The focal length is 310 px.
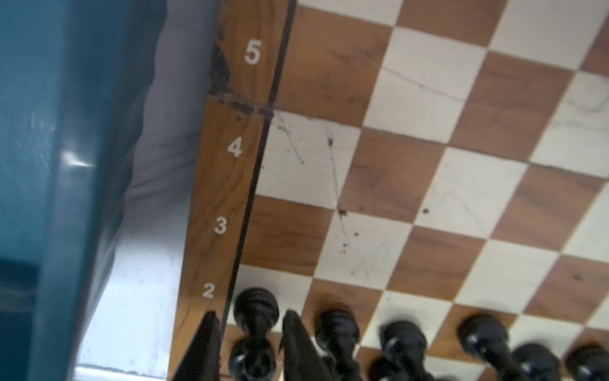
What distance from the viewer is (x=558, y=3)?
3.29 inches

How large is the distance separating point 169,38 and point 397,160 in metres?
0.076

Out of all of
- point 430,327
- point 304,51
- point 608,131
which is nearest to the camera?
point 304,51

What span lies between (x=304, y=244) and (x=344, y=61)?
0.054m

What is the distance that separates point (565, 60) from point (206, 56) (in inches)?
3.82

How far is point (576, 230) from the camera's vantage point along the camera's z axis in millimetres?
116

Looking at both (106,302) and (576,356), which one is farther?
(576,356)

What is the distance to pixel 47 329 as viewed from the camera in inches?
1.58

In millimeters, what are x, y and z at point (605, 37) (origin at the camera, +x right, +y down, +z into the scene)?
(75, -37, 89)

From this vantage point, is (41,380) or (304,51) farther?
(304,51)

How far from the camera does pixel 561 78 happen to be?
0.304 ft

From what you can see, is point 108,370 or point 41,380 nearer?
point 41,380

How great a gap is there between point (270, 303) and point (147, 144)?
67 mm

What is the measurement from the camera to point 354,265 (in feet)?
0.360

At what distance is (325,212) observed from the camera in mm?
99

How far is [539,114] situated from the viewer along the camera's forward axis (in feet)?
0.315

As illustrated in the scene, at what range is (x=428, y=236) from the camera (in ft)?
0.357

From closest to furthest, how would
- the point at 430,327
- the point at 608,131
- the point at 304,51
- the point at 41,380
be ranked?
1. the point at 41,380
2. the point at 304,51
3. the point at 608,131
4. the point at 430,327

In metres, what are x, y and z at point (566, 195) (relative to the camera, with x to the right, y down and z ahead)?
(0.077, 0.000, 0.109)

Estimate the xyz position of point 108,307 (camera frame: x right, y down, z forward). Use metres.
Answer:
(-0.084, 0.046, 0.122)

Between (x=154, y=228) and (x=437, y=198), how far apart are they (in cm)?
9.7

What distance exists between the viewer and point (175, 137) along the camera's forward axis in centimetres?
9.6

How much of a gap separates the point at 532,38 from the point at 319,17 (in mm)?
55
